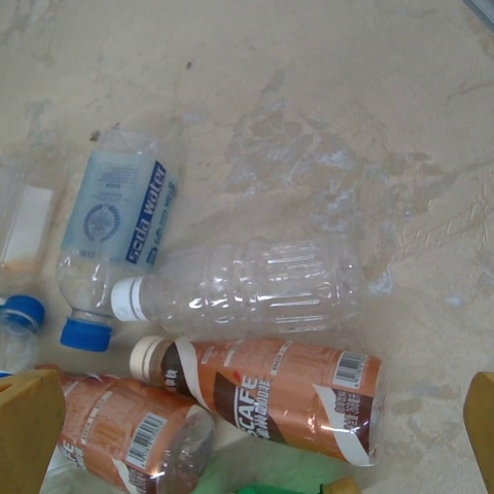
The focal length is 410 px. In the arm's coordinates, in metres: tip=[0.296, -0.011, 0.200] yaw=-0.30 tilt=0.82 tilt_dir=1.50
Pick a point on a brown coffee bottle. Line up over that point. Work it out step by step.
Brown coffee bottle: pixel (274, 395)
Where the gripper would land: (322, 384)
Offset right in the image ≈ -0.026 m
Offset up in the image ≈ -0.006 m
Image right, in the arm's axes = (cos(yaw), sin(yaw)) = (cos(-0.30), sin(-0.30)) = (0.955, -0.296)
Image up, in the arm's axes = (-sin(yaw), cos(yaw)) = (0.296, 0.955)
Move = offset right * image right + offset up * image up = -0.026 * (0.955, -0.296) + (-0.006) * (0.296, 0.955) = (-0.027, 0.002) m
Goal = tip + move = (0.296, -0.011) + (-0.027, 0.002) = (0.269, -0.009) m
Length of the move = sqrt((-0.027)^2 + 0.002^2) = 0.027 m
Lined up before the move (within 0.02 m)? 0.027 >= 0.02, so no
